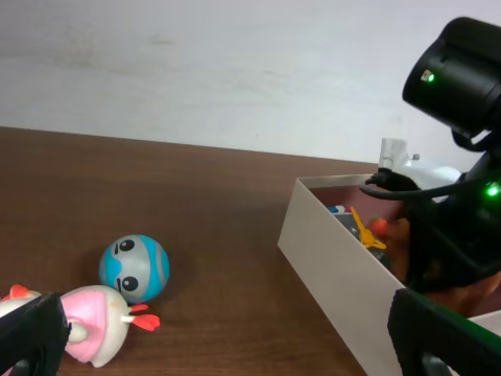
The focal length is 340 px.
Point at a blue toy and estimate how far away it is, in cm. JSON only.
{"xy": [134, 267], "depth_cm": 27.0}
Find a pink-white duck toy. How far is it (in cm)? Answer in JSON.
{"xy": [97, 309], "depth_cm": 23.3}
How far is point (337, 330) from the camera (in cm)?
31.0
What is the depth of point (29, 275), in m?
0.311
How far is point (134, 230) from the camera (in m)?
0.390
